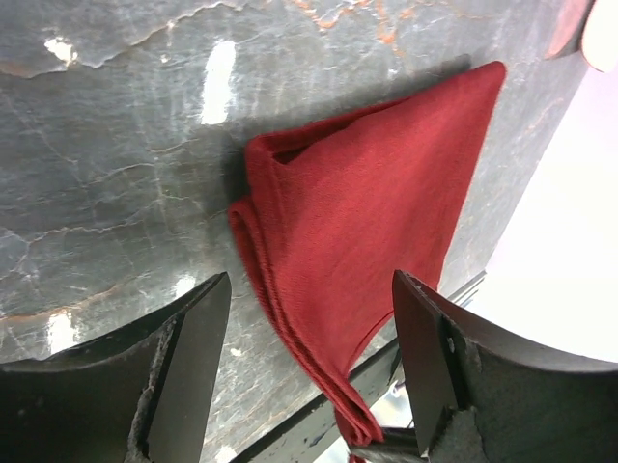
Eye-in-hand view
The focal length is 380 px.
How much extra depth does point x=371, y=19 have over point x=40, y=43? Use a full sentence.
Compared with point x=40, y=43, point x=371, y=19 is farther from the lens by 82 mm.
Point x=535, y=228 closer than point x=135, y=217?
No
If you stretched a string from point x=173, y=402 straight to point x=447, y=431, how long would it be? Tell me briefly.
Straight-line distance, point x=173, y=402 to point x=447, y=431: 65 mm.
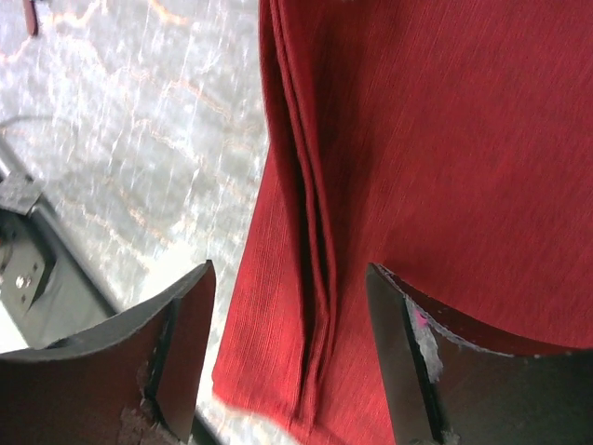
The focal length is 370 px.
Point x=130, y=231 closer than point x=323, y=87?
No
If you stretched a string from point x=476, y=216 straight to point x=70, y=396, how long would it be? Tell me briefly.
Straight-line distance, point x=476, y=216 to point x=70, y=396: 137 mm.
